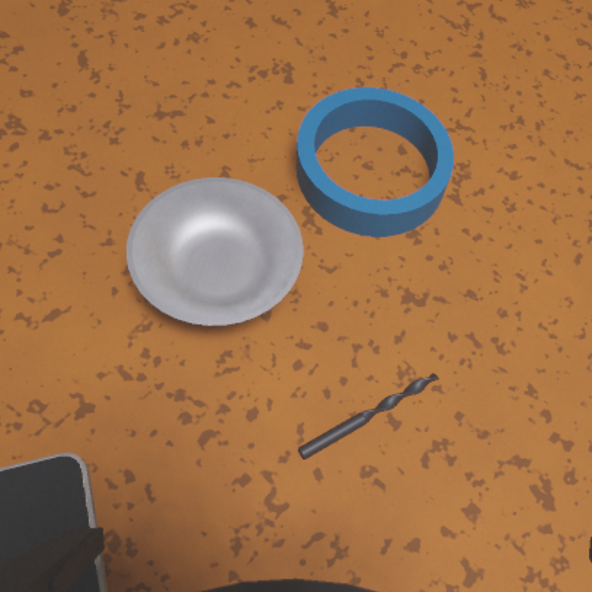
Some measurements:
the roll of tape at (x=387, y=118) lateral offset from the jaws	0.5 cm right
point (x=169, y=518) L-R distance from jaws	9.9 cm left
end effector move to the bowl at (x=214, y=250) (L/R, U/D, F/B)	9.4 cm left, 5.1 cm up and 24.2 cm forward
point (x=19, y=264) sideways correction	19.6 cm left
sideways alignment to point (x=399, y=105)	1.2 cm right
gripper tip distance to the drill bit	20.0 cm
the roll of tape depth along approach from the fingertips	31.1 cm
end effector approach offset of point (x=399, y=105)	30.0 cm
